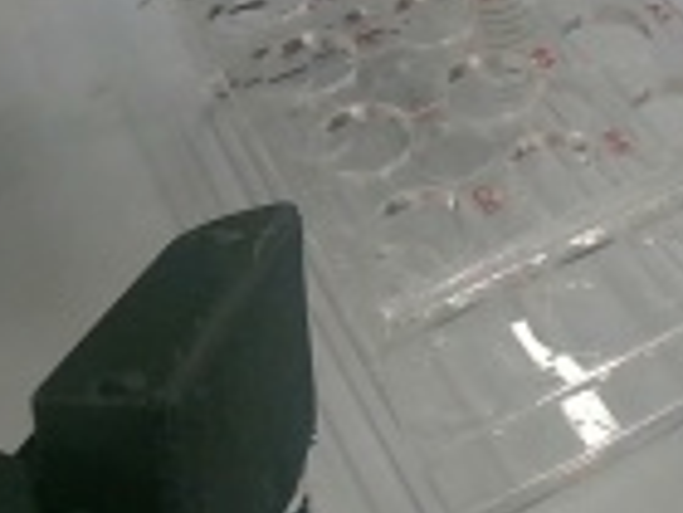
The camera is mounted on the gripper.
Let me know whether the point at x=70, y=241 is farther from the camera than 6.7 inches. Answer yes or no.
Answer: yes
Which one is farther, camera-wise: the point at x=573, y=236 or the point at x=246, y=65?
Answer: the point at x=246, y=65
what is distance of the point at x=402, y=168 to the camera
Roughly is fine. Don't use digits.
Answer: seven inches
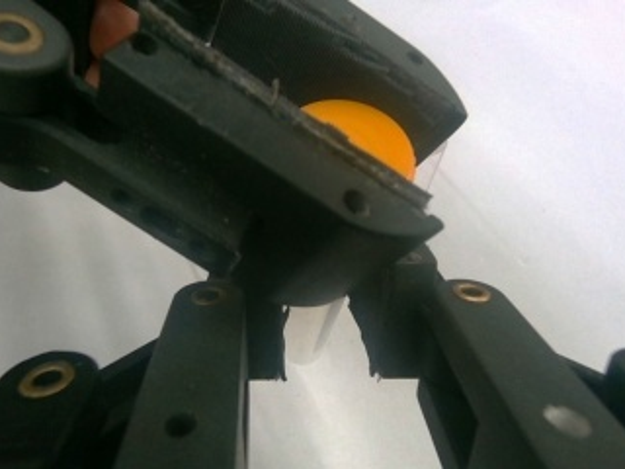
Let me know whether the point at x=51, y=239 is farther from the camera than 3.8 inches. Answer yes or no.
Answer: yes
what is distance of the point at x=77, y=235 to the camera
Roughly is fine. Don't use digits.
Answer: eight inches
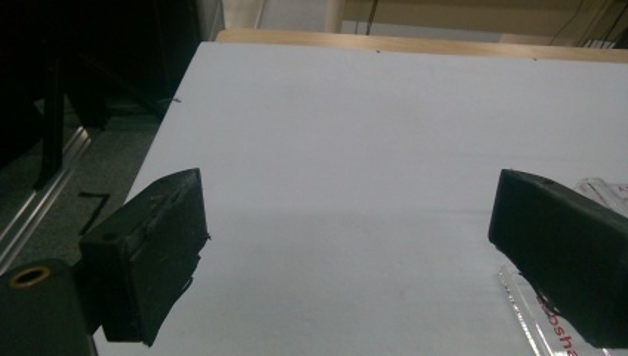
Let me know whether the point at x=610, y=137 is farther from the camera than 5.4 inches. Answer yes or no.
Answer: yes
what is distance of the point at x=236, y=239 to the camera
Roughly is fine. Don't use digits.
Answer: seven inches
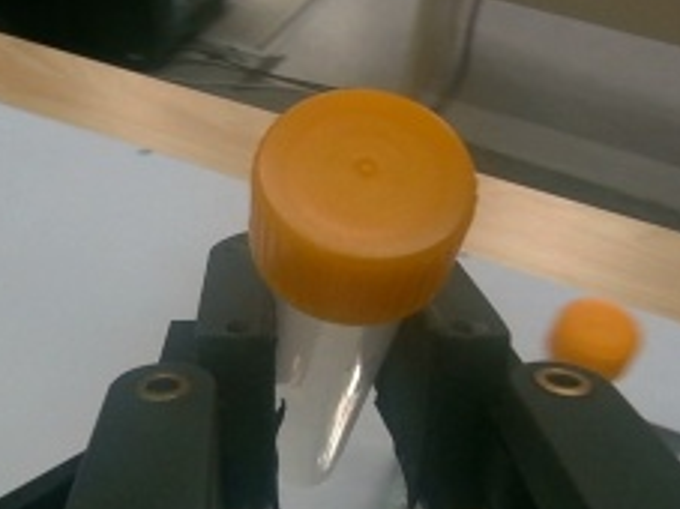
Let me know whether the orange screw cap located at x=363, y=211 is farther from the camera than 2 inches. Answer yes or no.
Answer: yes
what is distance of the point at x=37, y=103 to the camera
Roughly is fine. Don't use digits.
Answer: eighteen inches
